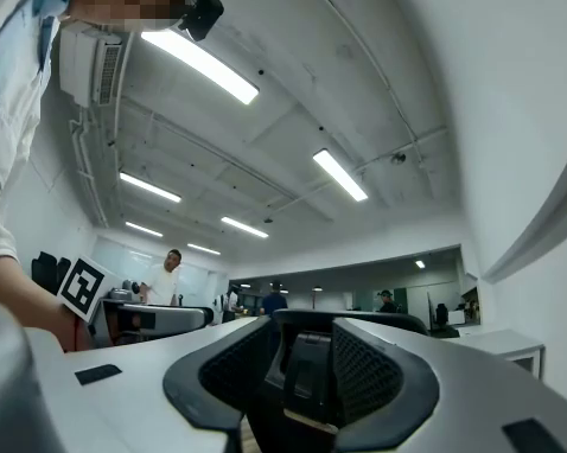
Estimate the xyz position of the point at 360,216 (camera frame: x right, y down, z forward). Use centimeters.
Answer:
(181.5, -24.5, 400.4)

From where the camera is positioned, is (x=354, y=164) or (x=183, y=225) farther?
(x=183, y=225)

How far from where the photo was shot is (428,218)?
276.7 cm

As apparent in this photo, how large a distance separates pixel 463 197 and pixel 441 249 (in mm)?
1037

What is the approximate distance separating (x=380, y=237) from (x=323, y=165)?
2.251 metres

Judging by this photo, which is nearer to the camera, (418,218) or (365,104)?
(365,104)

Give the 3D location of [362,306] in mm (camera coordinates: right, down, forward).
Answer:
(2781, 2874, 5668)

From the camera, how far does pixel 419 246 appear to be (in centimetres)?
276.4

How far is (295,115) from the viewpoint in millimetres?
2180

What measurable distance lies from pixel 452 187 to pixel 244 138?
3705mm

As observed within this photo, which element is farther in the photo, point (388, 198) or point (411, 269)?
point (411, 269)

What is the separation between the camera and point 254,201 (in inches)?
178.90

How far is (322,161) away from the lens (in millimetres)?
2119

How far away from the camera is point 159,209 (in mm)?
5720

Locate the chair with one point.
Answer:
(412, 323)

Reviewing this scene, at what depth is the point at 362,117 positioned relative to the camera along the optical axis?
1.971 meters

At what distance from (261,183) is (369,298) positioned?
5279 millimetres

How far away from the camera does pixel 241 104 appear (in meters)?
2.123
